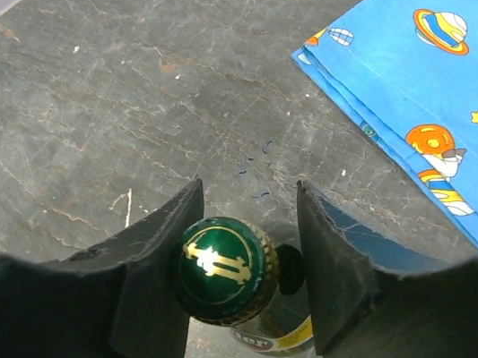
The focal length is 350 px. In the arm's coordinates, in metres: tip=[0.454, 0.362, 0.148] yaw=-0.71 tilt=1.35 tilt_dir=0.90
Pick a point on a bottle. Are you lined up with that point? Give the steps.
Bottle: pixel (237, 272)
Spot straight below the gripper: (280, 250)
Gap right in the image ≈ 0.004 m
Gap up in the image ≈ -0.039 m
Image right, in the arm's axes = (cos(yaw), sin(yaw)) = (cos(-0.71), sin(-0.71)) = (0.758, -0.652)
Image up, in the arm's axes = (-sin(yaw), cos(yaw)) = (0.652, 0.758)
Move = gap right × image right + gap up × image up = 0.004 × (0.758, -0.652) + (-0.039) × (0.652, 0.758) = (-0.022, -0.032) m
Target = tip + move = (0.454, 0.362) + (-0.022, -0.032) = (0.432, 0.330) m
Length of the move = √((-0.022)² + (-0.032)²) = 0.039 m
Lined up (within 0.02 m)? 0.039 ≥ 0.02, so no
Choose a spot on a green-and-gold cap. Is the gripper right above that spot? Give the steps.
Green-and-gold cap: pixel (224, 259)
Spot straight below the gripper: (280, 250)
Gap right in the image ≈ 0.001 m
Gap up in the image ≈ -0.035 m
Image right, in the arm's axes = (cos(yaw), sin(yaw)) = (cos(-0.71), sin(-0.71)) = (0.758, -0.652)
Image up, in the arm's axes = (-sin(yaw), cos(yaw)) = (0.652, 0.758)
Move = gap right × image right + gap up × image up = 0.001 × (0.758, -0.652) + (-0.035) × (0.652, 0.758) = (-0.022, -0.027) m
Target = tip + move = (0.454, 0.362) + (-0.022, -0.027) = (0.432, 0.335) m
Length of the move = √((-0.022)² + (-0.027)²) = 0.035 m
Lined up (within 0.02 m)? 0.035 ≥ 0.02, so no
